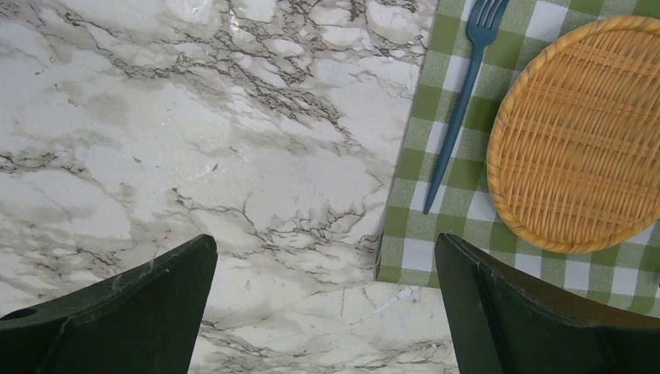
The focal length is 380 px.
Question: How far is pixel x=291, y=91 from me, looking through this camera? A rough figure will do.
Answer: roughly 27 cm

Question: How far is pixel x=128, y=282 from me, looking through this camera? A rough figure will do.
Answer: roughly 10 cm

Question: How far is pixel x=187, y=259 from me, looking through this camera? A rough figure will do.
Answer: roughly 12 cm

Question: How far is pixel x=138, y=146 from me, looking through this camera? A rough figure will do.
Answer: roughly 28 cm

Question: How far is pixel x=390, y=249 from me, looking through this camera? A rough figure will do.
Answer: roughly 30 cm

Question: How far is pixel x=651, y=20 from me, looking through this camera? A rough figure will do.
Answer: roughly 24 cm

